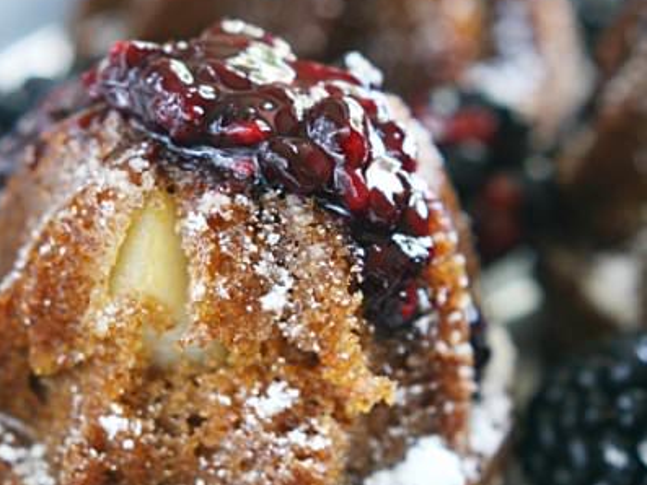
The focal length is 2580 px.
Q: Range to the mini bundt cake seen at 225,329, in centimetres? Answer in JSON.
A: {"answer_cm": 26.5}
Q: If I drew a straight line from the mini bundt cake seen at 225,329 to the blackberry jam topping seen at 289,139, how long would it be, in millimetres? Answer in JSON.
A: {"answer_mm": 21}
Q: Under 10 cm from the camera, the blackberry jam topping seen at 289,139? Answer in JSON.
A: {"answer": false}
